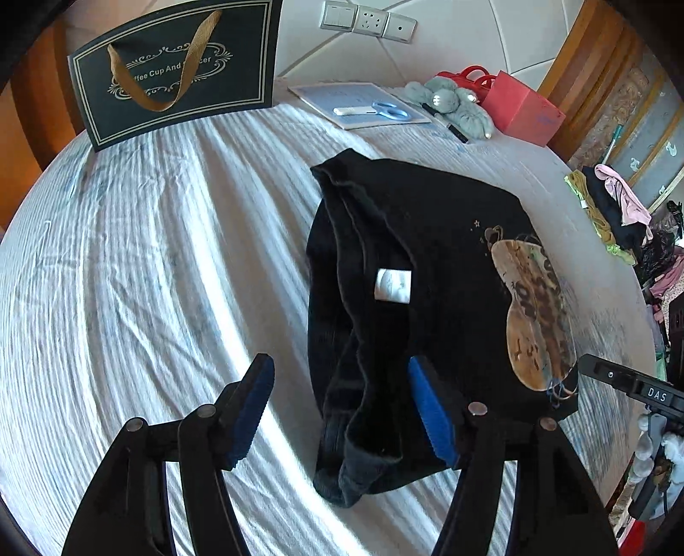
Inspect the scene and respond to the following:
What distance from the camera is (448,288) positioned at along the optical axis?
0.609 feet

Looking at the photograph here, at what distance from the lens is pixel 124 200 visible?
19.5 cm

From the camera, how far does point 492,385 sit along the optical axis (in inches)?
6.29

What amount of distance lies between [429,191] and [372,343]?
0.16m

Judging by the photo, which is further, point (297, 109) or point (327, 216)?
point (297, 109)

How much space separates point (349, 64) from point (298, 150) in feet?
1.74

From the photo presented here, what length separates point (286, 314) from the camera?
0.592ft

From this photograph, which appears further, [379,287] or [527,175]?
[527,175]

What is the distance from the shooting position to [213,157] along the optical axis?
0.779ft

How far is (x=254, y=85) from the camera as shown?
0.855 feet

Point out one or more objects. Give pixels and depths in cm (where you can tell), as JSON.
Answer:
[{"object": "dark gift bag", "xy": [171, 72]}, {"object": "striped bed sheet", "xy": [149, 256], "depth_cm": 17.7}, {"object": "folded black T-shirt", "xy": [427, 278], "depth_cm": 18.3}, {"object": "black pen", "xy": [446, 123], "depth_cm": 37.6}]

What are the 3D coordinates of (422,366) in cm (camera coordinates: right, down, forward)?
(3.3, 3.0, 10.0)

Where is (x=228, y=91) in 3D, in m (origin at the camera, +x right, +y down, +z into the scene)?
(-0.150, -0.268, 0.253)

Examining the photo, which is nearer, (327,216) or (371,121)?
(327,216)

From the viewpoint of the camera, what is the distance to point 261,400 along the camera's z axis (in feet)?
0.31

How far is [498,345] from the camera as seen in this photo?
6.78 inches

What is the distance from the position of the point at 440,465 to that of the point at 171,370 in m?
0.18

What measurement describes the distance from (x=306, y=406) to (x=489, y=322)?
0.480 feet
